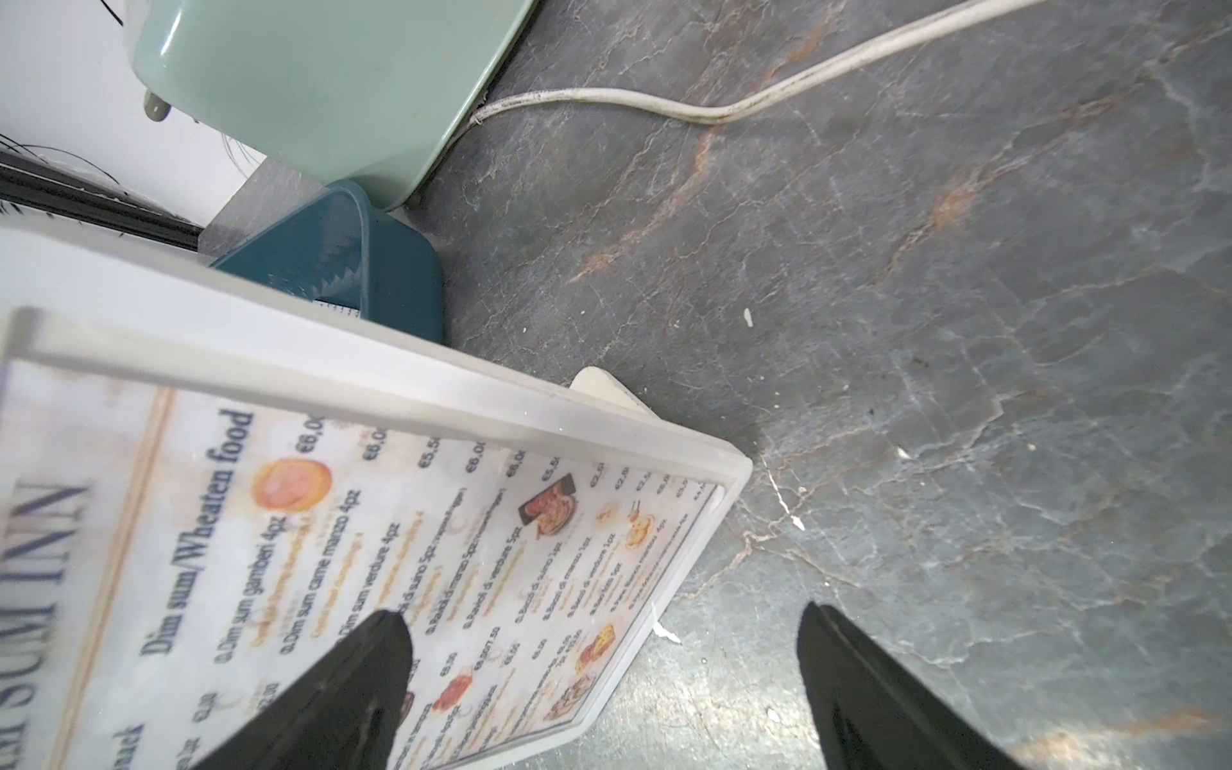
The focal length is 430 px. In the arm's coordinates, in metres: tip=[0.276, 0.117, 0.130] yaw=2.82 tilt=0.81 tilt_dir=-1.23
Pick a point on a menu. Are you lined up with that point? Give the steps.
Menu: pixel (215, 527)
Spot straight below the gripper: (751, 539)
Offset right in the image ≈ -0.070 m
Offset up in the image ≈ 0.020 m
Image right, in the arm's axes = (cos(yaw), sin(yaw)) = (cos(2.82), sin(2.82)) = (-0.949, 0.316)
Image up, in the arm's axes = (-sin(yaw), cos(yaw)) = (-0.316, -0.949)
Move = offset right × image right + offset up × image up = -0.070 × (-0.949, 0.316) + 0.020 × (-0.316, -0.949) = (0.060, -0.041) m
Goal = tip + move = (0.276, 0.117) + (0.060, -0.041) = (0.336, 0.076) m
Length of the move = √(0.060² + (-0.041)²) = 0.073 m
Lined up (within 0.02 m)? 0.073 ≥ 0.02, so no
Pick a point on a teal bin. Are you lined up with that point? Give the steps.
Teal bin: pixel (340, 255)
Spot straight below the gripper: (751, 539)
Offset right in the image ≈ -0.328 m
Offset up in the image ≈ 0.189 m
Image right, in the arm's axes = (cos(yaw), sin(yaw)) = (cos(2.82), sin(2.82)) = (-0.949, 0.316)
Image up, in the arm's axes = (-sin(yaw), cos(yaw)) = (-0.316, -0.949)
Move = offset right × image right + offset up × image up = -0.328 × (-0.949, 0.316) + 0.189 × (-0.316, -0.949) = (0.252, -0.283) m
Goal = tip + move = (0.276, 0.117) + (0.252, -0.283) = (0.528, -0.166) m
Length of the move = √(0.252² + (-0.283)²) = 0.379 m
Lined up (within 0.02 m)? 0.379 ≥ 0.02, so no
